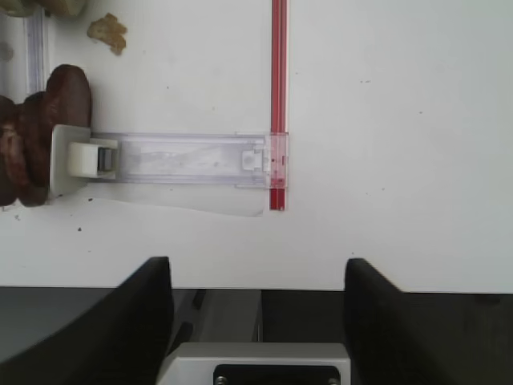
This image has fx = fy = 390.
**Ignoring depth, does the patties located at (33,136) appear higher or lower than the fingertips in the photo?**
The patties located at (33,136) is higher in the photo.

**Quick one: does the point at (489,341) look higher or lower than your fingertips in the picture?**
In the picture, the point at (489,341) appears lower than the fingertips.

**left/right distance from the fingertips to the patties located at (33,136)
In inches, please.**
From here, 4.8 in to the left.

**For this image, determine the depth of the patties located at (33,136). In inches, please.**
The depth is 8.5 in.

